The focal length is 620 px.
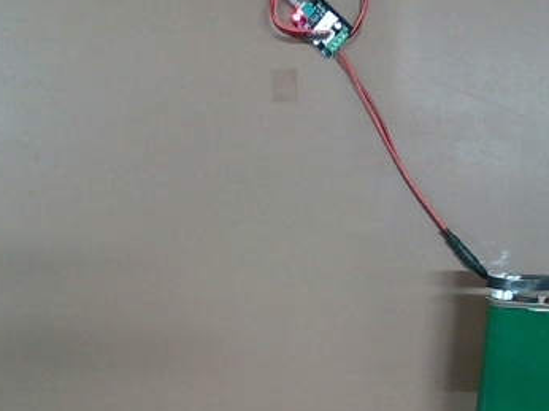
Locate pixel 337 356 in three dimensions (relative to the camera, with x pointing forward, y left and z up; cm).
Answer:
(58.1, -6.0, -14.4)

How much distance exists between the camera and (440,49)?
0.567m

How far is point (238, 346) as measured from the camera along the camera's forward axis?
579mm

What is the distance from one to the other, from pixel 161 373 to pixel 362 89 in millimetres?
326

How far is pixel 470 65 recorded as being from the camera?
56.8cm

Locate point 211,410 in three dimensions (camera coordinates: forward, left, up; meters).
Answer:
(0.582, 0.060, -0.197)

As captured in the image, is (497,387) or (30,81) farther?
(30,81)

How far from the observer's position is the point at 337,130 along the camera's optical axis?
569 mm

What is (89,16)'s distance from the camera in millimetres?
559

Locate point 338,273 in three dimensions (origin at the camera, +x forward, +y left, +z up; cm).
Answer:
(57.7, -6.0, -6.5)

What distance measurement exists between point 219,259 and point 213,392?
0.424 ft

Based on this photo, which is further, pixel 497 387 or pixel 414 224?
pixel 414 224

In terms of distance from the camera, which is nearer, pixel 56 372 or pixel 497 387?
pixel 497 387

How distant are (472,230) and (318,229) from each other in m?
0.145

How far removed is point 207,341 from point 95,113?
0.235 metres

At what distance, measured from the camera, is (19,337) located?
1.884ft

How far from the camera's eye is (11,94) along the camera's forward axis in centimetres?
56.1

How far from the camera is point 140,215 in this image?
570 mm

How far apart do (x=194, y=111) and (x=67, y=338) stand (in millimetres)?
244

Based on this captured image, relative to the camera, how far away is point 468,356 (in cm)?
58.4

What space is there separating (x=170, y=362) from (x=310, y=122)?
0.261 m
